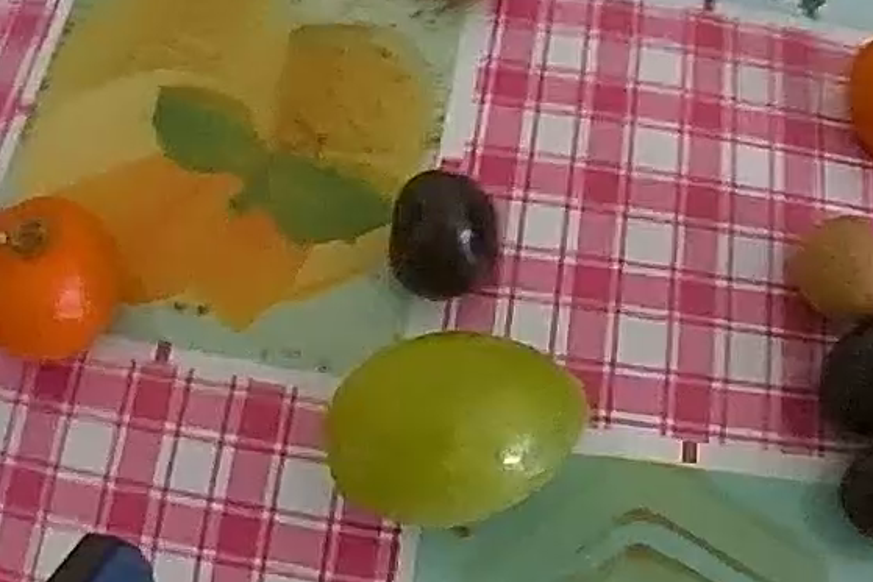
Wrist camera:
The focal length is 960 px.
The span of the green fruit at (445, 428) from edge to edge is 5 centimeters.
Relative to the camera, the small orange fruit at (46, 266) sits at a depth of 19 centimeters.
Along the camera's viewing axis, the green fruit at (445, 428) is 18 centimeters out.
